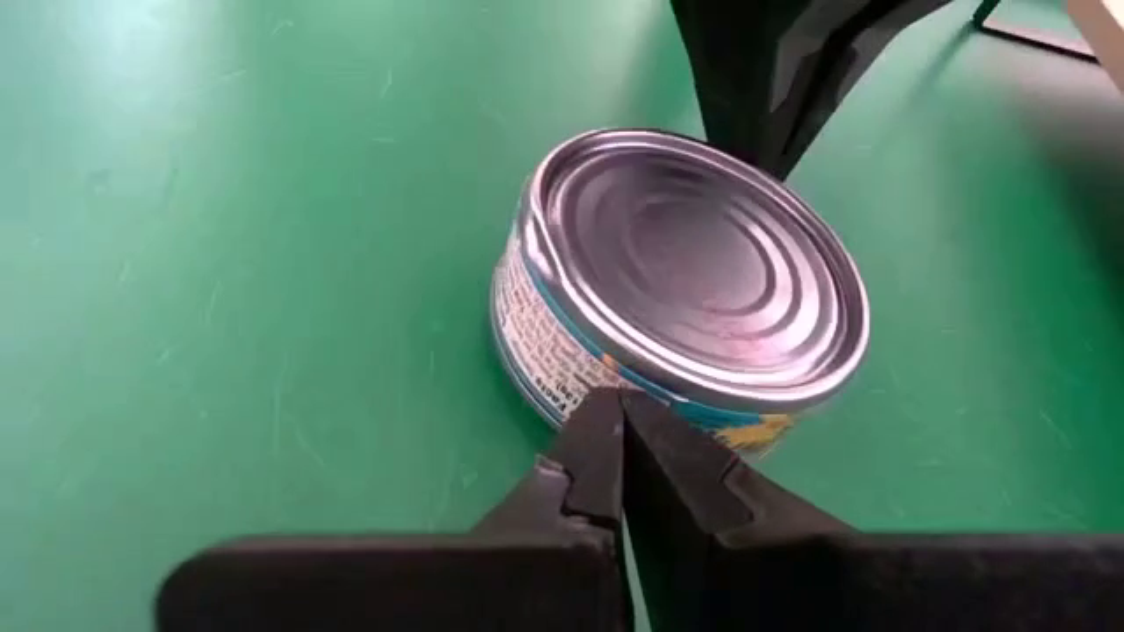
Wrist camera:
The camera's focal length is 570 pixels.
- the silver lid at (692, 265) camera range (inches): 5
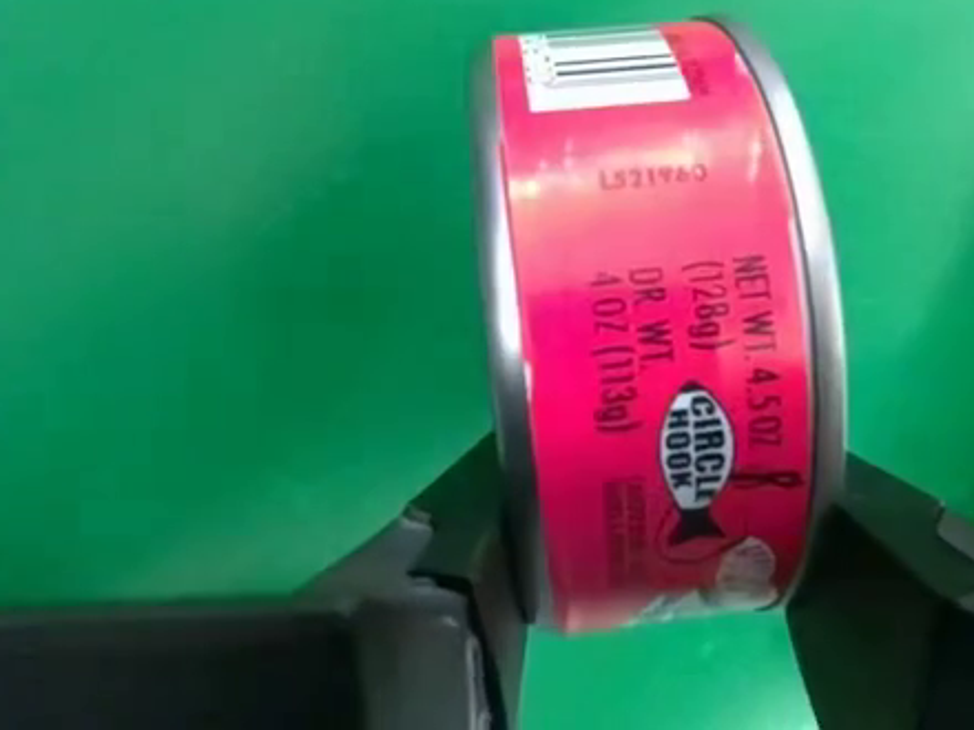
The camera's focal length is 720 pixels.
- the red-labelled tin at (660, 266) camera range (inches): 3
